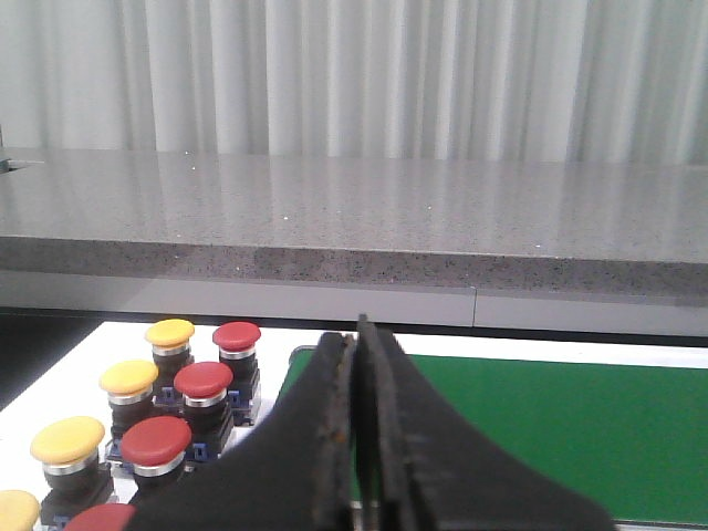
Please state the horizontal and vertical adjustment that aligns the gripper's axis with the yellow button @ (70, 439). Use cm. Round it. left: 16 cm; down: 14 cm
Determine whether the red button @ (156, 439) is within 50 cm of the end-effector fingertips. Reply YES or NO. YES
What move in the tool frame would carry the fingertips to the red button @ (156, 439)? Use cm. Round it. left: 11 cm; down: 14 cm; forward: 16 cm
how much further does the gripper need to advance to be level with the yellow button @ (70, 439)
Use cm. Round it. roughly 16 cm
